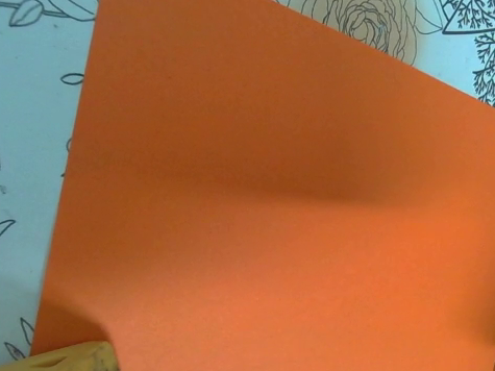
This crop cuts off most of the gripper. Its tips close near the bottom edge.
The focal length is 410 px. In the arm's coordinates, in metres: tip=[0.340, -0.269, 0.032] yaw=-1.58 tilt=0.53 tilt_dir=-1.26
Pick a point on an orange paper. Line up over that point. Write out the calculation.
Orange paper: pixel (306, 237)
Going straight down, the gripper lands at: (265, 315)
Error right in the picture ≈ 0.013 m
Error up in the picture ≈ 0.021 m
Picture right, in the arm's axes = (cos(yaw), sin(yaw)) = (cos(-1.58), sin(-1.58)) = (-0.009, -1.000)
Picture up, in the arm's axes = (-sin(yaw), cos(yaw)) = (1.000, -0.009)
Move = error right × picture right + error up × picture up = 0.013 × (-0.009, -1.000) + 0.021 × (1.000, -0.009) = (0.021, -0.013) m
Goal = tip + move = (0.340, -0.269) + (0.021, -0.013) = (0.361, -0.282) m
Length of the move = √(0.021² + (-0.013)²) = 0.025 m
Lined up already (within 0.02 m)? 0.025 ≥ 0.02, so no
